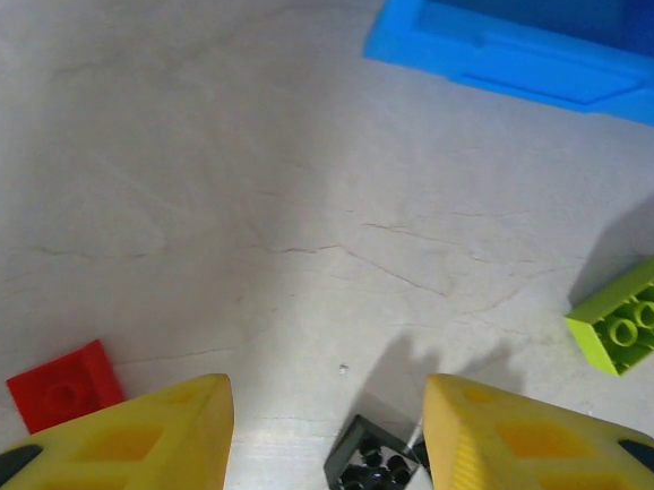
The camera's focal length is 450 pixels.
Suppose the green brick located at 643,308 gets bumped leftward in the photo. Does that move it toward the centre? yes
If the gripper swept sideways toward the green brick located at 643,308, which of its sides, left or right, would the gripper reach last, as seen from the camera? right
